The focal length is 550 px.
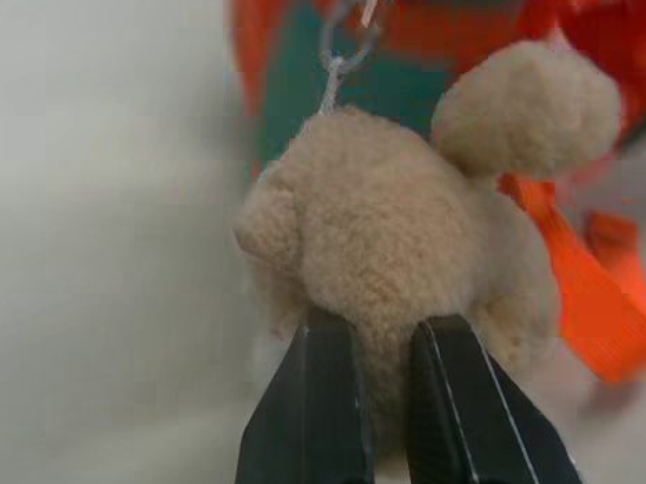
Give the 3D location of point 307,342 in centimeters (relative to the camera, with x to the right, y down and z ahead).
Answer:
(-0.2, 1.3, 7.3)

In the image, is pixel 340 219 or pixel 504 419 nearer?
pixel 504 419

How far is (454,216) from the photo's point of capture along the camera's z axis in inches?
3.65

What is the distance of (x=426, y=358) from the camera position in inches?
2.88

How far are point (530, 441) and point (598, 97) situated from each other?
0.200 ft

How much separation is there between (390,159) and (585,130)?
0.033 m

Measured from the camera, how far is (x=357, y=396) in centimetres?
6.5

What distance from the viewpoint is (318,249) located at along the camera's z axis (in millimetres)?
90

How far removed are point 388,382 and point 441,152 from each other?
0.152 feet

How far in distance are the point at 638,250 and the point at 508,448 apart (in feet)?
0.793

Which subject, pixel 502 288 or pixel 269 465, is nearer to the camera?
pixel 269 465

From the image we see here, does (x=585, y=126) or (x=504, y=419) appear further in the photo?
(x=585, y=126)

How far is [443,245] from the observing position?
0.289 ft

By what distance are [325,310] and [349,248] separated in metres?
0.011

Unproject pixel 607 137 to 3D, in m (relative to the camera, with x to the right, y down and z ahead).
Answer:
(0.050, -0.018, 0.097)

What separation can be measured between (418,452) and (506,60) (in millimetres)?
66

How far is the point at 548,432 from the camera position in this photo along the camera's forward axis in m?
0.064

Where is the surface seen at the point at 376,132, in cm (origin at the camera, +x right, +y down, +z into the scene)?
(1.0, -2.0, 10.2)

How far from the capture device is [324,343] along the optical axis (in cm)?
7.3

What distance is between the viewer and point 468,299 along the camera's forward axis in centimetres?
9.1

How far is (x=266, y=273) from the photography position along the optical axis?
100 millimetres
